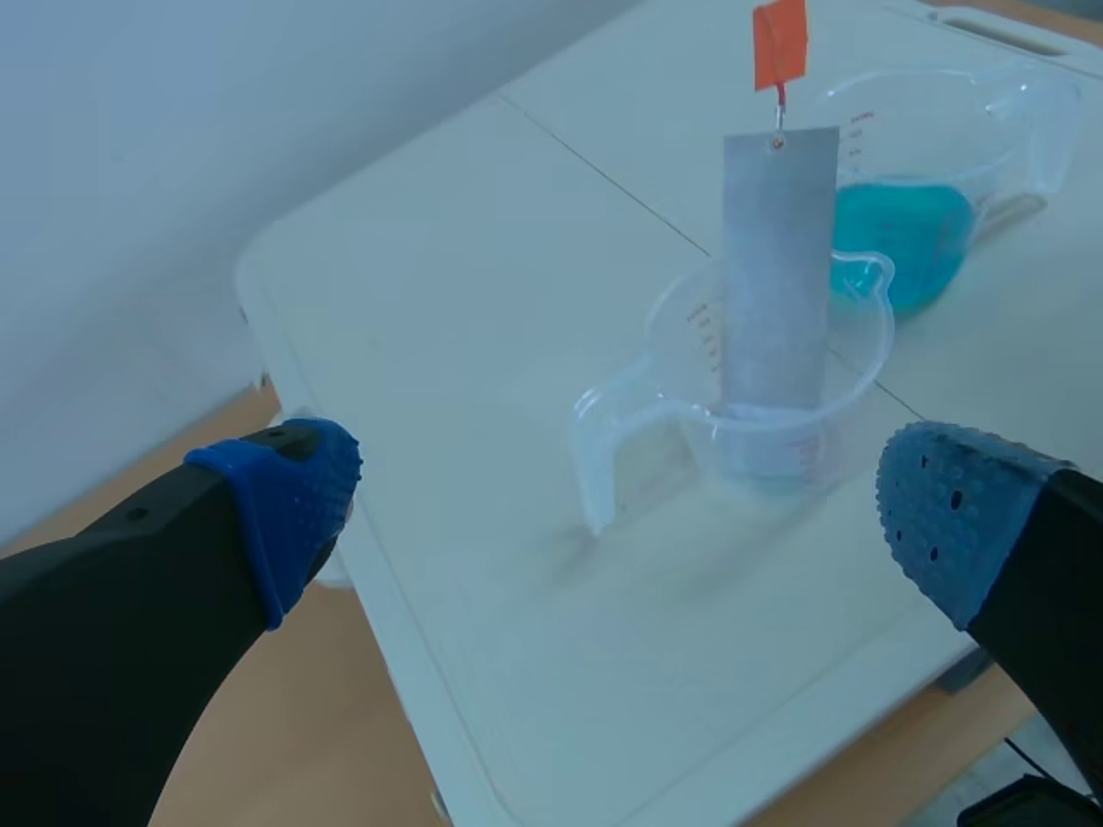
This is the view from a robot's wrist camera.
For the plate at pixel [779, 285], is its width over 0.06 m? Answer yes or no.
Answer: no
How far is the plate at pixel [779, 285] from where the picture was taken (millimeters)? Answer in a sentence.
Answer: The plate at pixel [779, 285] sits 285 mm from the camera.
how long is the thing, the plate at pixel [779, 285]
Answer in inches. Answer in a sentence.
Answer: The longest side of the plate at pixel [779, 285] is approximately 4.8 in.
